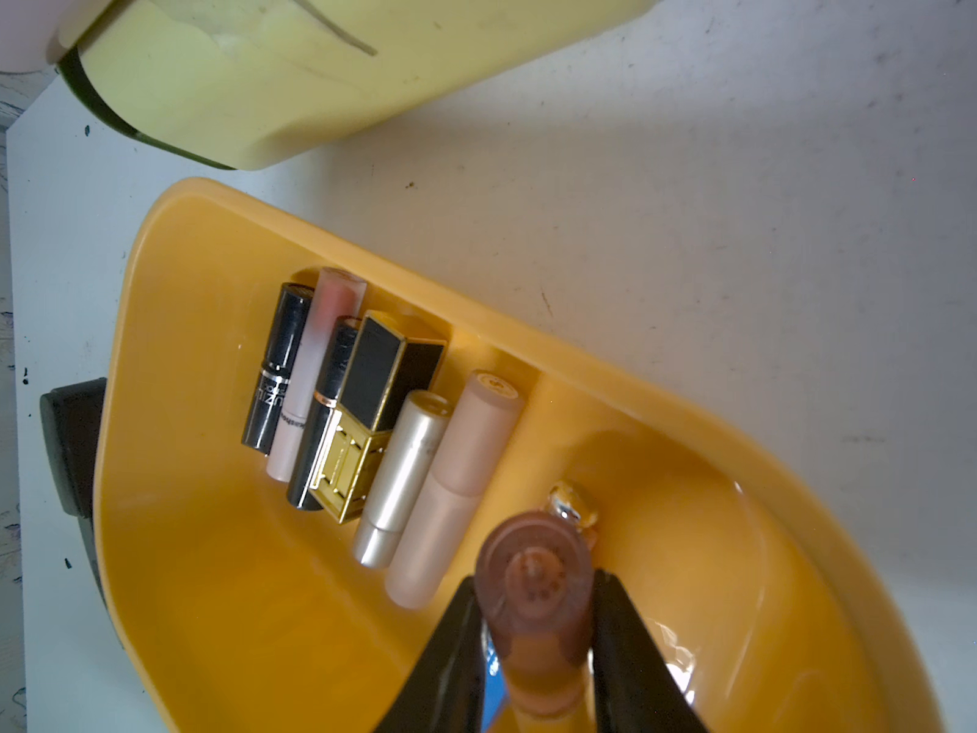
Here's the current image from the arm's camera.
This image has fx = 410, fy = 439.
The silver tube, length end to end? Round it.
Answer:
Roughly 7 centimetres.
At what distance from the camera does the silver tube appear? Round it.
Answer:
14 centimetres, roughly.
